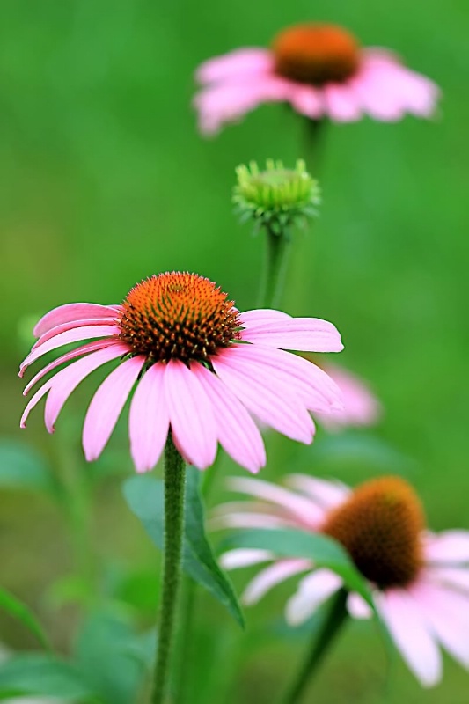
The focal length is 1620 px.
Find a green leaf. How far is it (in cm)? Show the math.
Location: (194, 534)
Edge pixels: (140, 476), (242, 626)
Size in the image = sqrt((242 - 140)**2 + (626 - 476)**2) = 181 px
True size ~ 5.4 cm
Depth = focal length * true size / size in the image = 1620 * 5.4 / 181 = 48.3 cm
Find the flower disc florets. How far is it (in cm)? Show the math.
Location: (178, 318)
Edge pixels: (120, 317), (239, 320)
Size in the image = sqrt((239 - 120)**2 + (320 - 317)**2) = 119 px
True size ~ 3.5 cm
Depth = focal length * true size / size in the image = 1620 * 3.5 / 119 = 47.6 cm
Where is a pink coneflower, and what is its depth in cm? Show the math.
Location: (186, 370)
Edge pixels: (25, 359), (337, 388)
Size in the image = sqrt((337 - 25)**2 + (388 - 359)**2) = 313 px
True size ~ 8.6 cm
Depth = focal length * true size / size in the image = 1620 * 8.6 / 313 = 44.5 cm
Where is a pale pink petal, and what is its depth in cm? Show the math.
Location: (190, 414)
Edge pixels: (173, 359), (205, 468)
Size in the image = sqrt((205 - 173)**2 + (468 - 359)**2) = 114 px
True size ~ 3.0 cm
Depth = focal length * true size / size in the image = 1620 * 3.0 / 114 = 42.6 cm
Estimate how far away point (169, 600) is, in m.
0.474
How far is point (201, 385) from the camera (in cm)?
43.7
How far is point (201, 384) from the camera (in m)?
0.439
